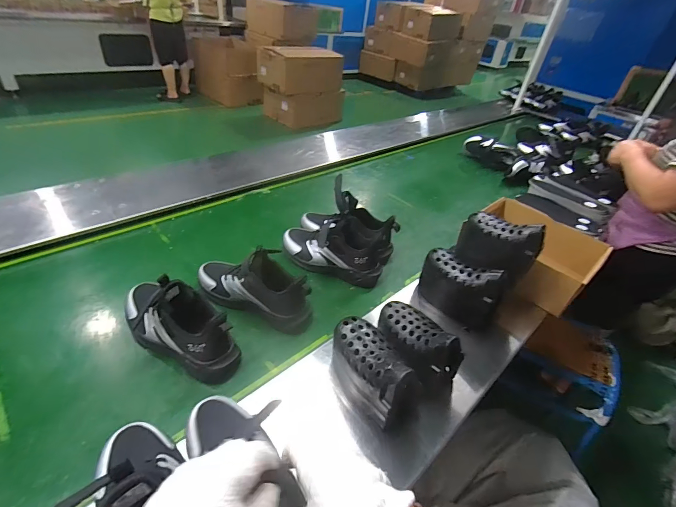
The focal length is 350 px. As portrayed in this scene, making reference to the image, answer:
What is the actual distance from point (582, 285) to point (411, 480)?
0.487 metres

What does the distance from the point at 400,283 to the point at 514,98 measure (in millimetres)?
2079

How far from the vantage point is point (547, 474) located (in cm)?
89.1

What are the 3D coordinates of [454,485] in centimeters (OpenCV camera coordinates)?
(27.8, 55.1, 82.2)

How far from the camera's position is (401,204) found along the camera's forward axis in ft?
3.507

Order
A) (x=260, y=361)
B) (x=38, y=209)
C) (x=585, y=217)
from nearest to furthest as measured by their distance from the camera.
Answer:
(x=260, y=361) < (x=38, y=209) < (x=585, y=217)

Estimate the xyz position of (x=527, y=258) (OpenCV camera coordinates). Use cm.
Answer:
(33.4, 0.9, 61.1)

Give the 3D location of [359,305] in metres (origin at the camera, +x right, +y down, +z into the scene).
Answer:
(0.045, 0.107, 0.707)

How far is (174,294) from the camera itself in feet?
1.783

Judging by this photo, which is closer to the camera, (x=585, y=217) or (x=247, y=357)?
(x=247, y=357)

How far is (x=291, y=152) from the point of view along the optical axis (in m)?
1.323

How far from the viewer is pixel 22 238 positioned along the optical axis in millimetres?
700

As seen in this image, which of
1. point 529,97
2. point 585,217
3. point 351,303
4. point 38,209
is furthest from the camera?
point 529,97

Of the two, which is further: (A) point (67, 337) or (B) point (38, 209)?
(B) point (38, 209)

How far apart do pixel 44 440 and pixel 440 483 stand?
77.6 centimetres

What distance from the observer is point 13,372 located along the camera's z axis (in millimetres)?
522

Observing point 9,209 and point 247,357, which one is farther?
point 9,209

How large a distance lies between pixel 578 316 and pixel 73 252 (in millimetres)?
1891

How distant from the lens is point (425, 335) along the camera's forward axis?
0.501 meters

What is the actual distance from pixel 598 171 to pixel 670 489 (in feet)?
3.371

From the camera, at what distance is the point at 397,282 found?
77.5cm

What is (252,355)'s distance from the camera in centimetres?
60.2

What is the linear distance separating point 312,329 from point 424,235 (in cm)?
45.7
